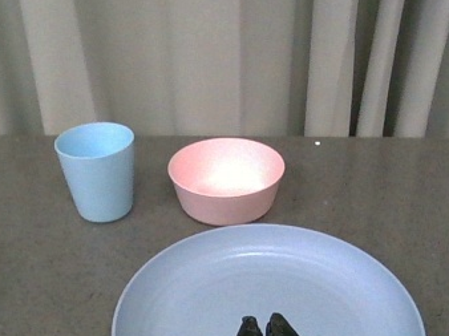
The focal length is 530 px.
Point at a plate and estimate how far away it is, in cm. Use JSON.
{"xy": [182, 307], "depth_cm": 42.8}
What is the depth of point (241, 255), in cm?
47.5
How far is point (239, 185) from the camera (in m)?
0.590
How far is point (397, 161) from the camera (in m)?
0.647
